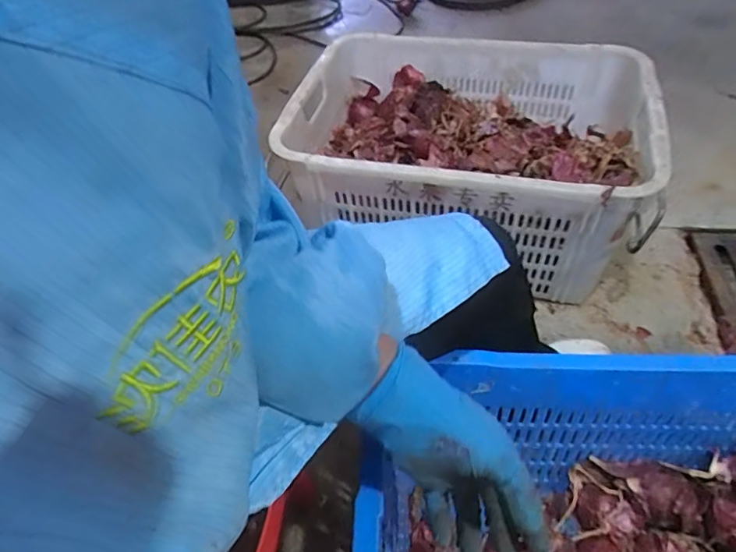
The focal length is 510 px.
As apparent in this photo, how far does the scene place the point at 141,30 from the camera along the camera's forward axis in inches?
6.01

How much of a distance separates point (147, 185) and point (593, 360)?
46.4cm

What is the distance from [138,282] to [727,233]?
1074mm

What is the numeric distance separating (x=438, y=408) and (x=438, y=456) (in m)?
0.029

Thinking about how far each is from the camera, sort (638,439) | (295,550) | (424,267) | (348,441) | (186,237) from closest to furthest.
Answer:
1. (186,237)
2. (424,267)
3. (638,439)
4. (295,550)
5. (348,441)

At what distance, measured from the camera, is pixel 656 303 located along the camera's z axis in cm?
85.1

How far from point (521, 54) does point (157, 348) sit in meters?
0.828

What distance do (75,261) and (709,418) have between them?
0.627 metres

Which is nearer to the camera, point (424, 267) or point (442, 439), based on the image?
point (442, 439)

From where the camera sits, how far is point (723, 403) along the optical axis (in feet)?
1.735

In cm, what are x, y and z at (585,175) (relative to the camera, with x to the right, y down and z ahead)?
(30.7, -14.3, 72.4)

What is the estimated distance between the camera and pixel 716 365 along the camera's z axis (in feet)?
1.610

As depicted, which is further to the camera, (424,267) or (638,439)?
(638,439)

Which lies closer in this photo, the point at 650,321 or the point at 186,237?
the point at 186,237

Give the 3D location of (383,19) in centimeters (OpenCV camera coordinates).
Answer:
(4.0, -67.9, 135.3)

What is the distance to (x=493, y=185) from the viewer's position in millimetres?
694

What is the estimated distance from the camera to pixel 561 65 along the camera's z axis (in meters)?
0.856

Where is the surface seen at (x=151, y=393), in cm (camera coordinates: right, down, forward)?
(-7.8, 4.2, 18.5)

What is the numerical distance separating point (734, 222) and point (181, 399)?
1.079 meters

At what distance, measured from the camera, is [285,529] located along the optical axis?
2.246 feet

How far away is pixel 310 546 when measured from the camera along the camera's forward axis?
67.4cm

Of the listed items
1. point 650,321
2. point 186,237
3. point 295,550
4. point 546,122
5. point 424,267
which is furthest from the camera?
point 546,122

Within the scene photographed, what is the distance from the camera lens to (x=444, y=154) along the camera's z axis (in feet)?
2.553
